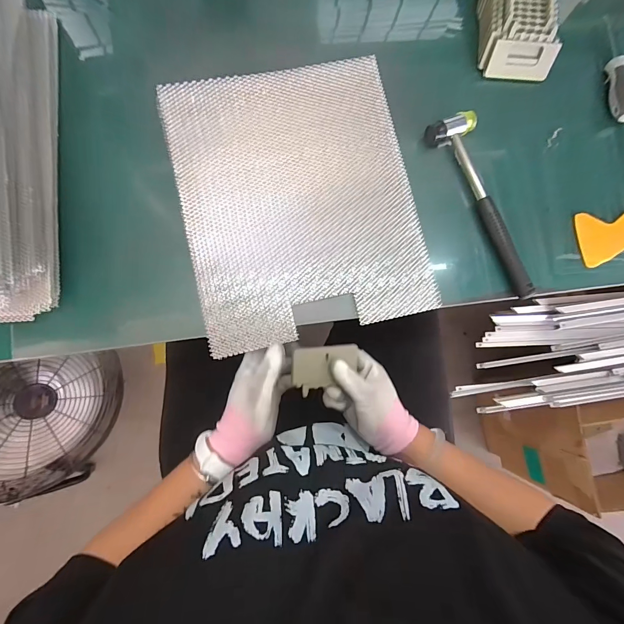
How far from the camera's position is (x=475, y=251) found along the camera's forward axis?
1.496 feet

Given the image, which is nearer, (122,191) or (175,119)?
(175,119)

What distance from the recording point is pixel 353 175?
0.423 metres

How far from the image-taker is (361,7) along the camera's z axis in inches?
40.13

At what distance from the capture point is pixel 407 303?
16.40 inches

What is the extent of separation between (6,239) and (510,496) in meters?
0.565

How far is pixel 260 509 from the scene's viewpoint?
0.262m

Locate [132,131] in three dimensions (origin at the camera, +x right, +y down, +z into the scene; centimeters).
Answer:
(-38.1, -38.3, 72.8)

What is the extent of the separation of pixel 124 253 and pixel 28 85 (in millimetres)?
453

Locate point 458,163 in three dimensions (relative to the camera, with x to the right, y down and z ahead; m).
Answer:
(0.187, -0.190, 0.438)

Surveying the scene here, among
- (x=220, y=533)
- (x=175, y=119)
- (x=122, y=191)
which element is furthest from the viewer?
(x=122, y=191)

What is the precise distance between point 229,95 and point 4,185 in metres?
0.256

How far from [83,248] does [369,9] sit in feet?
3.453

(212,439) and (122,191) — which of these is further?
(122,191)

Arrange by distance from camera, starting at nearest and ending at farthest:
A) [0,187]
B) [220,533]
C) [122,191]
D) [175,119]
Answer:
[220,533] → [0,187] → [175,119] → [122,191]

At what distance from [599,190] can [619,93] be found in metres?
0.188

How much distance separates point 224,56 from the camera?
58.7 cm

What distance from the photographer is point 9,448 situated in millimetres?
750

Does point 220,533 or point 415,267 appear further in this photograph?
point 415,267

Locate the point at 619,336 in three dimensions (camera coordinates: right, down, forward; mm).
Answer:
(548, 44, 611)

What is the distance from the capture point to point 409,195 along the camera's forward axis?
42.3cm

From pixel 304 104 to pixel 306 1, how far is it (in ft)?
0.934

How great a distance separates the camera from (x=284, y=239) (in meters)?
0.409
